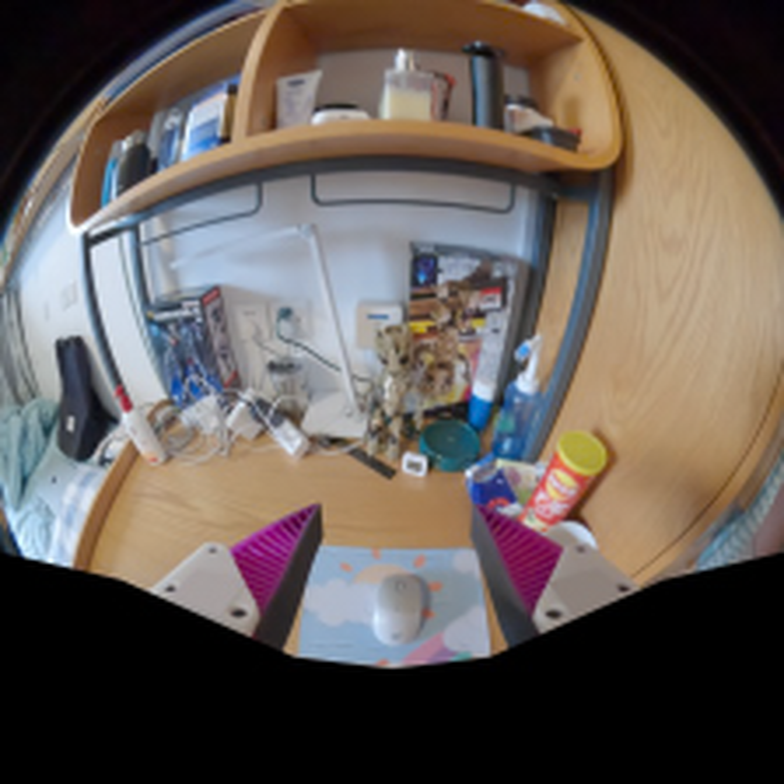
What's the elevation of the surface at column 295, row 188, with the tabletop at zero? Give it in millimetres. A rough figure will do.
484 millimetres
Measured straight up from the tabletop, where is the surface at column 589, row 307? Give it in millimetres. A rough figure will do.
343 millimetres
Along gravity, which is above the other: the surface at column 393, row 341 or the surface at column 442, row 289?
the surface at column 442, row 289
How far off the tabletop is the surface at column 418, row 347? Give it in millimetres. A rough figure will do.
180 millimetres
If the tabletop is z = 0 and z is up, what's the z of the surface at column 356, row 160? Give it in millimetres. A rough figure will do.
513 millimetres
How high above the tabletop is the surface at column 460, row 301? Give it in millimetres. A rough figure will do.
276 millimetres
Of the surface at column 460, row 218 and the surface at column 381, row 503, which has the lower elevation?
the surface at column 381, row 503
